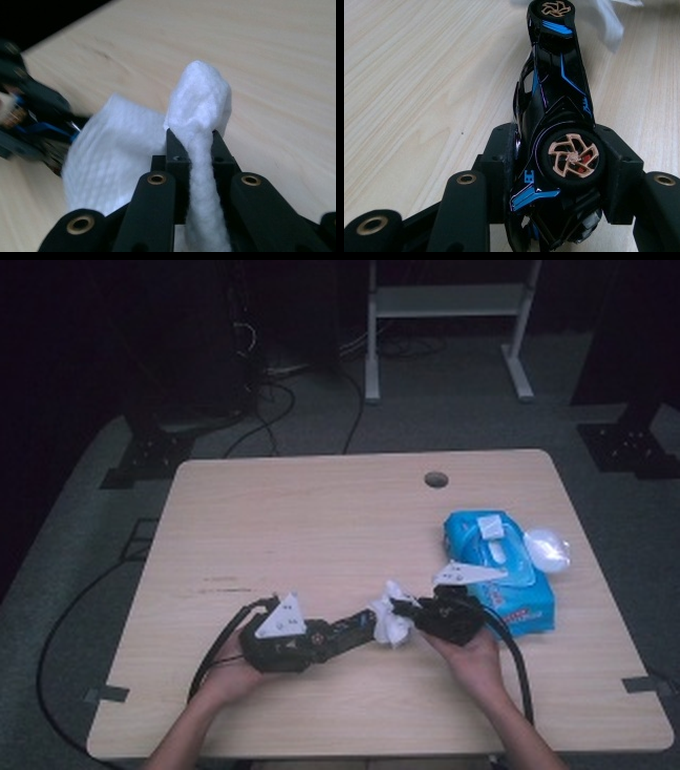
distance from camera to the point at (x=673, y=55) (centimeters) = 17.7
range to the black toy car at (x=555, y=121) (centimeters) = 8.3
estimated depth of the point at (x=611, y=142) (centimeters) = 7.6
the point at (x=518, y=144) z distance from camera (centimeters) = 9.3
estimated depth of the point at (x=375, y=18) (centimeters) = 28.4
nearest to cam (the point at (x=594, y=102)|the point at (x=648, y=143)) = point at (x=648, y=143)
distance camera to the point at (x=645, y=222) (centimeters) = 6.2
